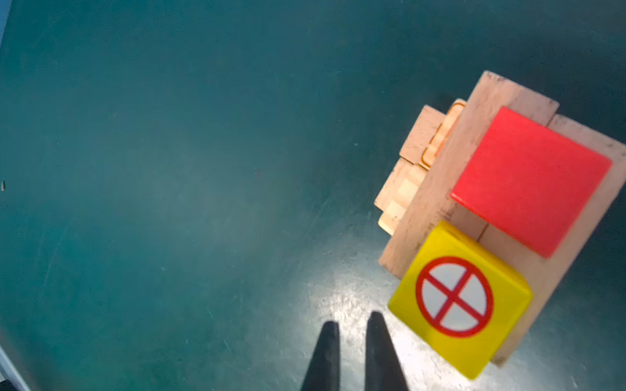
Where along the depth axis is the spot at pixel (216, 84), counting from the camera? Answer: 0.21 metres.
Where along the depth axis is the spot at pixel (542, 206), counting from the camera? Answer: 0.08 metres.
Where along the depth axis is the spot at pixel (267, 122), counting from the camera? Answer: 0.19 metres.
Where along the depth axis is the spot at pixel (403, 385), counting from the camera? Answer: 0.07 metres.
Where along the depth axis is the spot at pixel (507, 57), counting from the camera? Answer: 0.13 metres.
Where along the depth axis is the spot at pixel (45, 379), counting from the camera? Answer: 0.31 metres.
